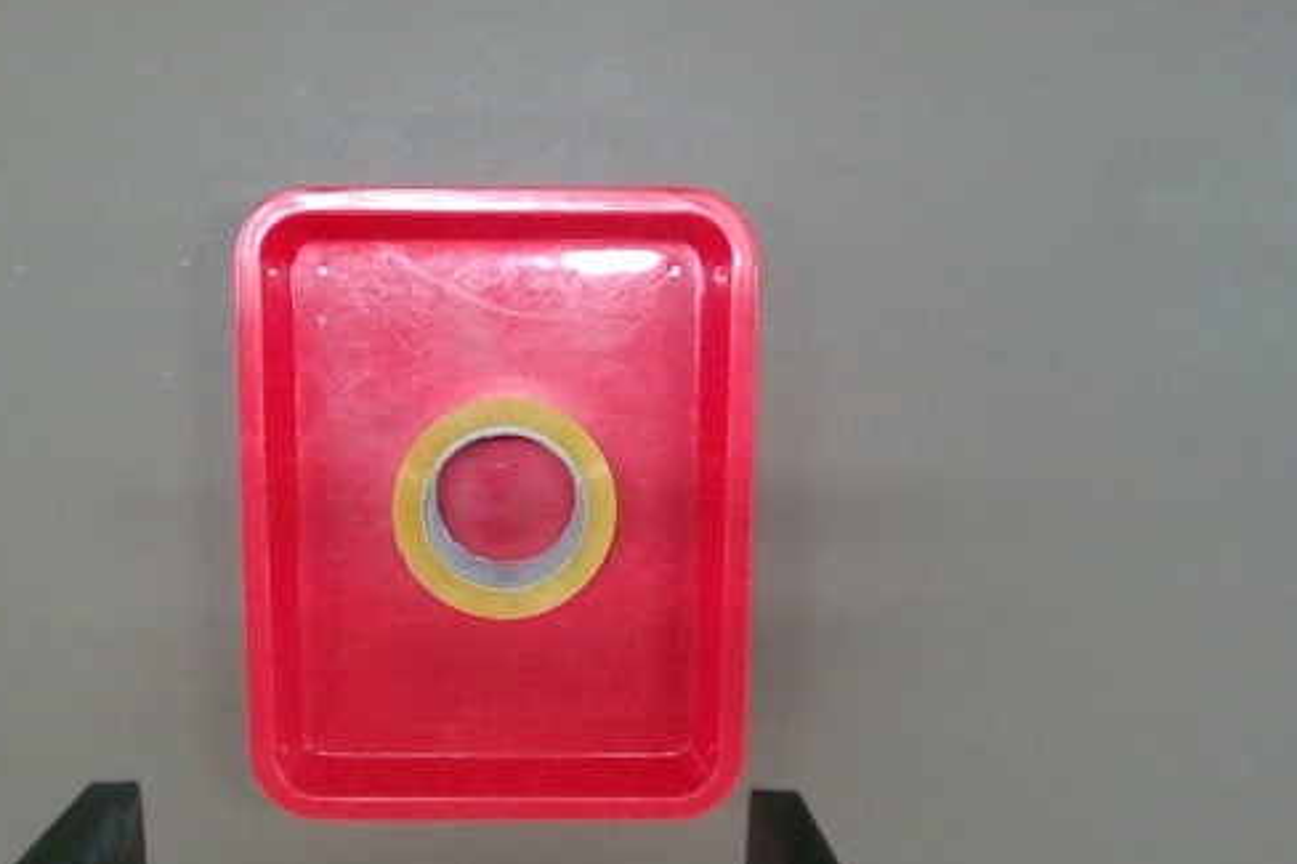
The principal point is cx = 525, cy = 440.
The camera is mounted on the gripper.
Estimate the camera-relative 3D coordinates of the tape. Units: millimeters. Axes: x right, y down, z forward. (-10, 39, 563)
